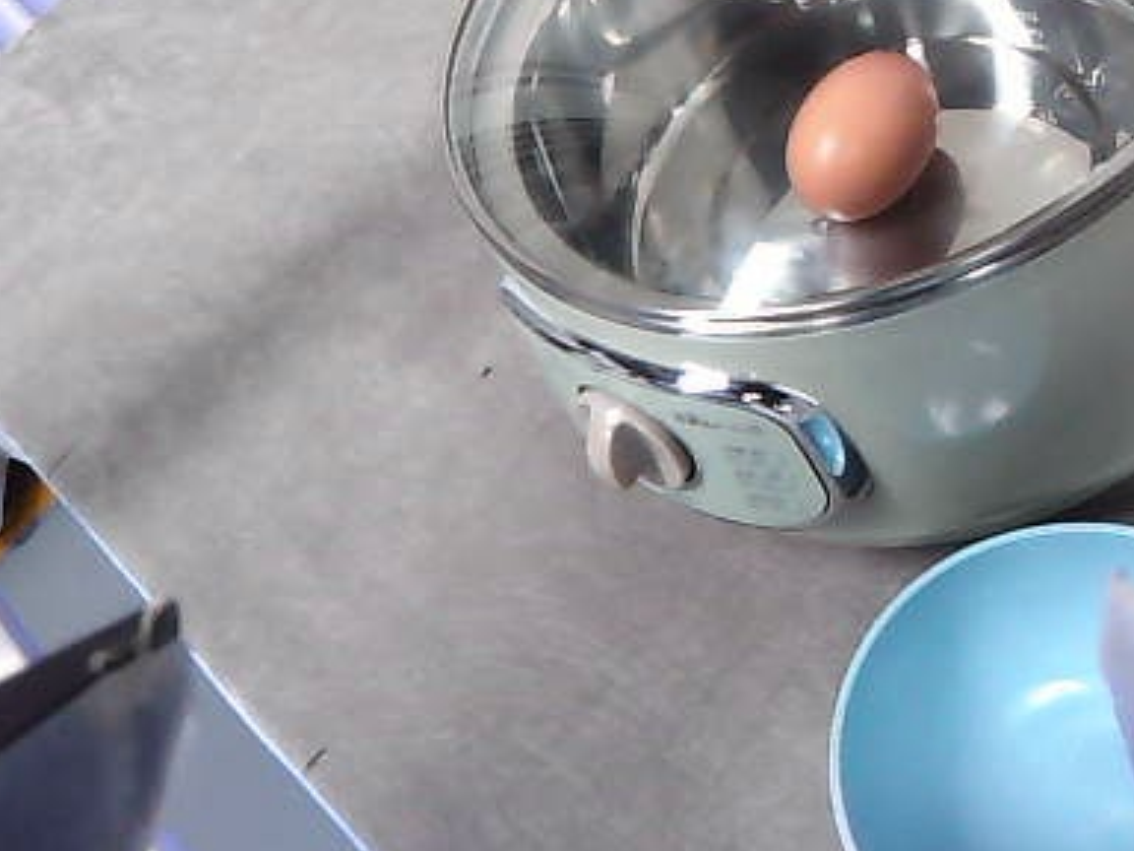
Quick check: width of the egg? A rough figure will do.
5 centimeters
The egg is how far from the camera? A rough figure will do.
40 centimeters
